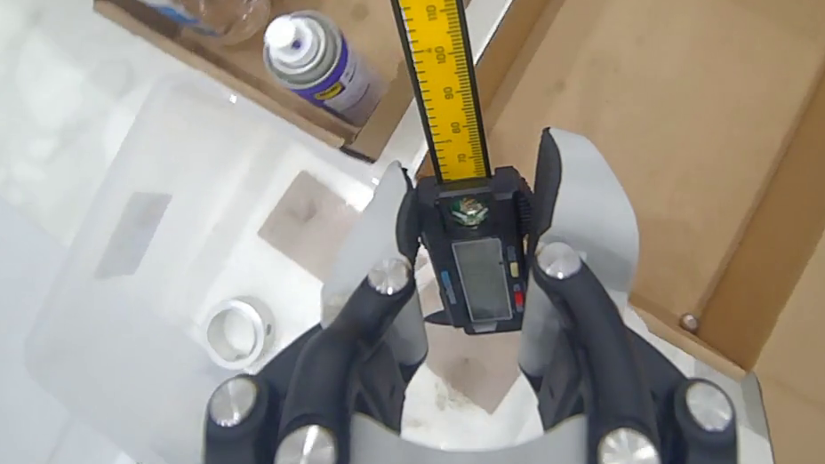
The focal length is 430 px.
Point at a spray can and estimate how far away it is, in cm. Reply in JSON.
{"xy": [308, 56], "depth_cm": 21.8}
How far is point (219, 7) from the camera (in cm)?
28.4
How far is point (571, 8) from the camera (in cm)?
31.4
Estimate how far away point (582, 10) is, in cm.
31.3
